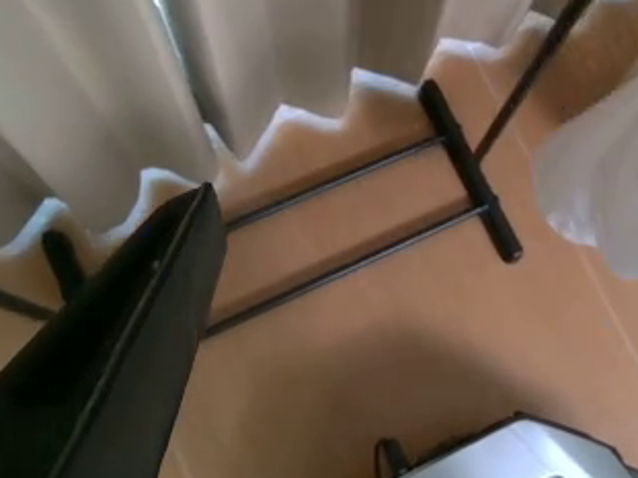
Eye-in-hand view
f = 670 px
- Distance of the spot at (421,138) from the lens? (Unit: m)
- 1.33 meters
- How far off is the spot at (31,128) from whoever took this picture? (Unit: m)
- 0.89 meters
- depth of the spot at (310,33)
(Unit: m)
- 1.01 meters
